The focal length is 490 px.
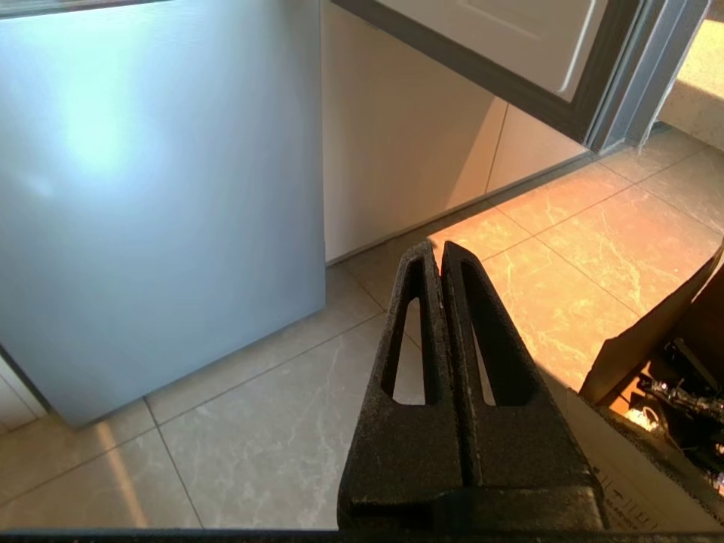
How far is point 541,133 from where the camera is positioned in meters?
1.48

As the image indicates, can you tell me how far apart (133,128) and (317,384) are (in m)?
0.66

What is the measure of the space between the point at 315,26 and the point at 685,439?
1.11 metres

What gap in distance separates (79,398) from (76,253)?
1.136 feet

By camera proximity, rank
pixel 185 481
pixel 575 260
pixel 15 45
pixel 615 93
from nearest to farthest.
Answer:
pixel 615 93 → pixel 15 45 → pixel 185 481 → pixel 575 260

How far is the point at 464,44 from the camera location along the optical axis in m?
0.45

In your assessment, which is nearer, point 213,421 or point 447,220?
point 213,421

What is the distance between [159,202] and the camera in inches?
32.31

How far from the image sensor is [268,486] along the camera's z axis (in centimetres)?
96.6

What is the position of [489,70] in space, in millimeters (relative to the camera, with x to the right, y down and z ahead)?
(117, -184, 437)

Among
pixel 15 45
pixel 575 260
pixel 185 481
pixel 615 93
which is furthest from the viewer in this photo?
pixel 575 260

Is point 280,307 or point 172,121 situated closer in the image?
point 172,121

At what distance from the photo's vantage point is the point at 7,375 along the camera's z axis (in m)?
0.95

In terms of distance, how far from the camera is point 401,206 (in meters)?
1.30

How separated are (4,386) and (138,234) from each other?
43.1cm

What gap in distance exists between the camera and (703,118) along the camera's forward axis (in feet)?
1.29

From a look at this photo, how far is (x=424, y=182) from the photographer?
129.6 cm

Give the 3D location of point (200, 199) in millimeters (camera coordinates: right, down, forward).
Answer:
(-275, -124, 860)

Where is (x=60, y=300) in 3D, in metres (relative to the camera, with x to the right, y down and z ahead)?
(-0.491, 0.048, 0.828)

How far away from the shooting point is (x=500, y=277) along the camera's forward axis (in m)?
1.38

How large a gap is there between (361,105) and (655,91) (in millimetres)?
728

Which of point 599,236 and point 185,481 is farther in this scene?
point 599,236

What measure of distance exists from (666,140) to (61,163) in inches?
85.48
